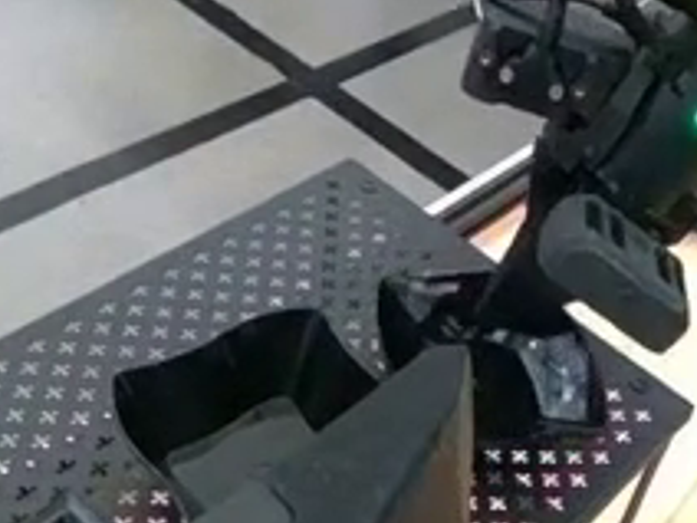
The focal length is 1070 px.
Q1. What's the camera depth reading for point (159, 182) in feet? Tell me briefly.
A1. From where the picture was taken, point (159, 182) is about 6.6 ft away.

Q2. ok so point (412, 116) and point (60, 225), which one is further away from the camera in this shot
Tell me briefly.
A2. For point (412, 116) versus point (60, 225), the deeper object is point (412, 116).

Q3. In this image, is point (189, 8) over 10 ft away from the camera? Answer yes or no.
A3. No

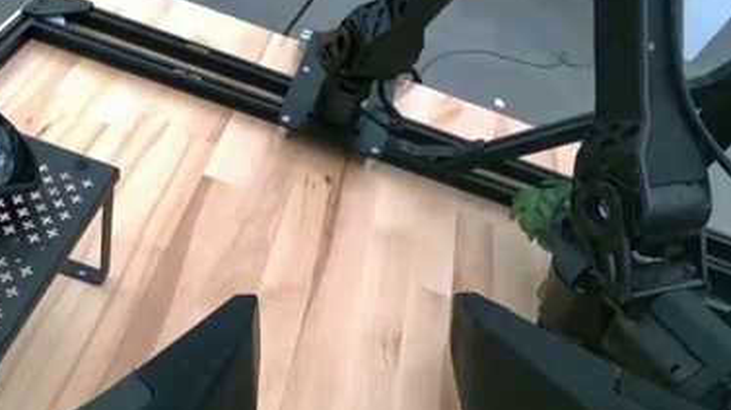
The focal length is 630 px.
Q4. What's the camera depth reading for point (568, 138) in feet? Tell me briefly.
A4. From where the picture was taken, point (568, 138) is about 2.3 ft away.

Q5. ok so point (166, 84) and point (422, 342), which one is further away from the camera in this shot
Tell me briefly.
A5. For point (166, 84) versus point (422, 342), the deeper object is point (166, 84).

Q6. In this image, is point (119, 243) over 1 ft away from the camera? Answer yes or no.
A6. Yes

